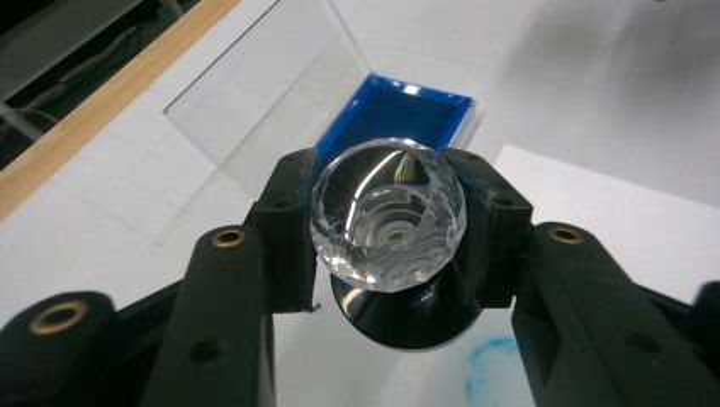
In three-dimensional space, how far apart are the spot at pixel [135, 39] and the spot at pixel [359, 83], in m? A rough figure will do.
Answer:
Approximately 1.91 m.
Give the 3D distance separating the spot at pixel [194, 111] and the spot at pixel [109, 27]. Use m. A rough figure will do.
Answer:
Approximately 1.70 m.
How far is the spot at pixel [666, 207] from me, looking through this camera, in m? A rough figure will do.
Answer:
Approximately 0.21 m.
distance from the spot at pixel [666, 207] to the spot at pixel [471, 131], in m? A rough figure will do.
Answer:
Approximately 0.12 m.
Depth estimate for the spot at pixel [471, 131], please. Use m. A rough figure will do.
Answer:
Approximately 0.26 m.
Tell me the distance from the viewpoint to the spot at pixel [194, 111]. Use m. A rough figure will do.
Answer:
Approximately 0.21 m.
